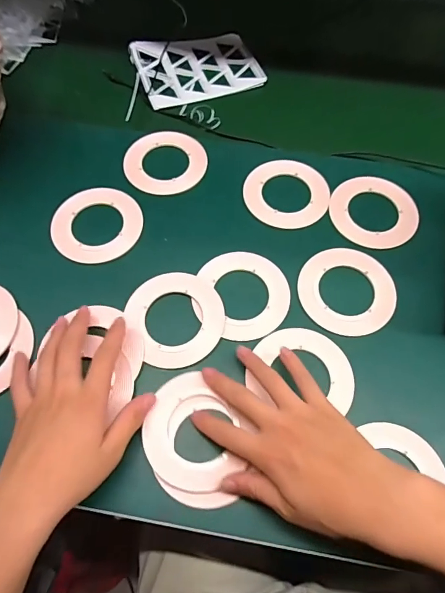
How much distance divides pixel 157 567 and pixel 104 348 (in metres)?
0.305

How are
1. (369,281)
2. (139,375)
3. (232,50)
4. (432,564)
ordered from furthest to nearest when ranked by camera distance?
(232,50) → (369,281) → (139,375) → (432,564)

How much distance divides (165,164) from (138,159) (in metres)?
0.035

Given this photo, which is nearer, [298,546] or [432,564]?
[432,564]

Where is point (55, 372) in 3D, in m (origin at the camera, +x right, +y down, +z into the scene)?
(-0.143, 0.065, 0.348)

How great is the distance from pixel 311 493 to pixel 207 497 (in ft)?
0.328

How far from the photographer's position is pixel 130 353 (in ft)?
1.307

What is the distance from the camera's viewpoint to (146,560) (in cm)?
50.3

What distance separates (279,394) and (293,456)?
59 mm

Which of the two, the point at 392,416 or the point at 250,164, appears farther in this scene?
the point at 250,164

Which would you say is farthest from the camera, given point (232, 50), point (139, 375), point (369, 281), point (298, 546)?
point (232, 50)

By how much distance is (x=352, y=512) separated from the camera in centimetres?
27.7

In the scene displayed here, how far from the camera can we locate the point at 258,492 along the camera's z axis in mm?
325

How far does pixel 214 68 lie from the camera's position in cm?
60.8

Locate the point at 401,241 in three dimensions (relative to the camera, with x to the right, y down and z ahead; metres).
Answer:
(0.203, -0.063, 0.462)

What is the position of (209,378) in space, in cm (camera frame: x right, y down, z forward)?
(-1.2, 7.6, 38.0)

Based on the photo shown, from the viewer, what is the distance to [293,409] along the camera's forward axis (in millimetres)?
337

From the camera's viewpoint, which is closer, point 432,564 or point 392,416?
point 432,564

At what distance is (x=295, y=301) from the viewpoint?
16.95 inches

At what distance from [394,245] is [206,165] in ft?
0.798

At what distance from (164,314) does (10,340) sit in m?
0.155

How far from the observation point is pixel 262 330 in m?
0.415

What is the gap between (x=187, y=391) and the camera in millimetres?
386
